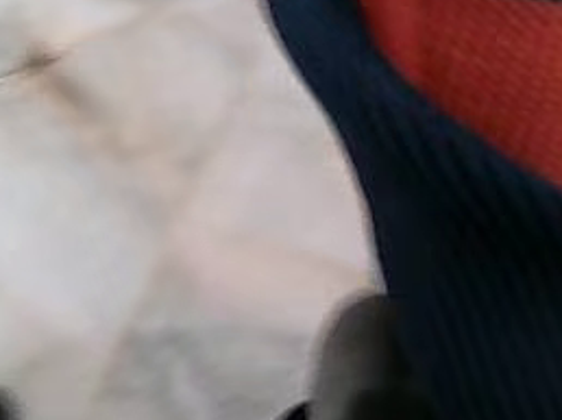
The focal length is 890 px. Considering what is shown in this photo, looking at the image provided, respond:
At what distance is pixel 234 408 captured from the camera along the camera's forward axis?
0.86 meters

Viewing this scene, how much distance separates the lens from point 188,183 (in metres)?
0.98

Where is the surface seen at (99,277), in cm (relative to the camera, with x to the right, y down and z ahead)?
(-18.5, 7.0, 91.6)

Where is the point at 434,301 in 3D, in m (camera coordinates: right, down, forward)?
(0.010, 0.006, 0.057)

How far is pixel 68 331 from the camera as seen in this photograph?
0.88 m

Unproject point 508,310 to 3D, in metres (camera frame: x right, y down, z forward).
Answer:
(0.015, 0.006, 0.055)

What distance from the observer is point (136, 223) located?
95.6 cm

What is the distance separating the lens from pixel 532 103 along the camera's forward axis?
6.4cm

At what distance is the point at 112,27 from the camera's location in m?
1.05

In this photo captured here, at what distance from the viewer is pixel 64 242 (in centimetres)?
93.2

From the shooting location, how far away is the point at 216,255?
3.097 feet

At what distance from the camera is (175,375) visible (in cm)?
87.2
